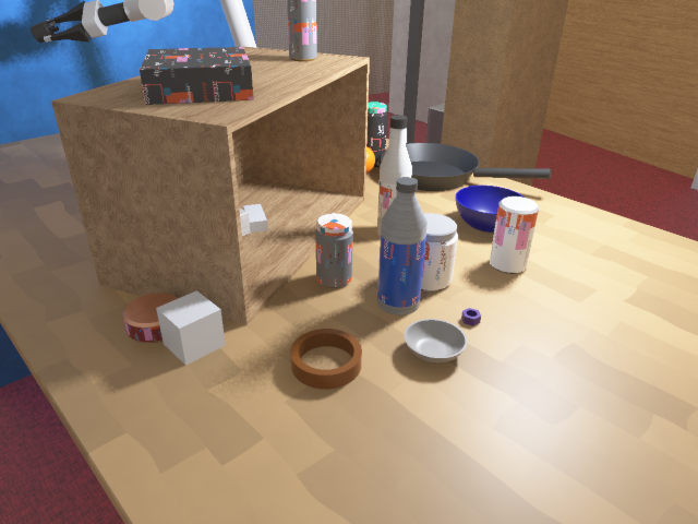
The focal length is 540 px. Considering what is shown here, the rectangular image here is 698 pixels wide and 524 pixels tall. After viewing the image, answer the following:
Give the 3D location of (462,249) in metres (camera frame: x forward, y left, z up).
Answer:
(1.034, -0.216, 0.024)

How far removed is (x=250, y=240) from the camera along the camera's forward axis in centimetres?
103.3

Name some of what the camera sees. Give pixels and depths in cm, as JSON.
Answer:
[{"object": "can", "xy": [514, 234], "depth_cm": 91.7}, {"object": "jar", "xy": [334, 250], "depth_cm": 87.0}, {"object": "cube", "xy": [191, 326], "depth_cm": 72.5}]

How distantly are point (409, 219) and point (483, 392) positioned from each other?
0.255m

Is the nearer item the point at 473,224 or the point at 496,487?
the point at 496,487

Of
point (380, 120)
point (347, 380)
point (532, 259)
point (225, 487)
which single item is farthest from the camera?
point (380, 120)

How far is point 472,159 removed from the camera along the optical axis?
1.353m

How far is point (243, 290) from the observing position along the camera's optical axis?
2.594 feet

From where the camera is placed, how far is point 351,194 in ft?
4.011

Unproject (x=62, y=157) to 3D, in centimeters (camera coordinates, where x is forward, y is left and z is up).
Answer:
(143.0, 75.2, 27.4)

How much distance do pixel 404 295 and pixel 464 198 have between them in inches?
15.53

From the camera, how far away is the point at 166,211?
774 mm

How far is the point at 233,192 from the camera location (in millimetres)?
713

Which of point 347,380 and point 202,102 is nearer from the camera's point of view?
point 347,380

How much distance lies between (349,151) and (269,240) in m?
0.286

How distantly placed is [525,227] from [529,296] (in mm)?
115

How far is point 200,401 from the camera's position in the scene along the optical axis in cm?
68.7

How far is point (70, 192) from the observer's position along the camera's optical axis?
48.71 inches
